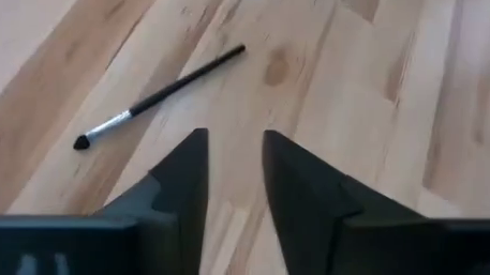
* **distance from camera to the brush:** 239 mm
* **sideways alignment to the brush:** Left by 45 mm
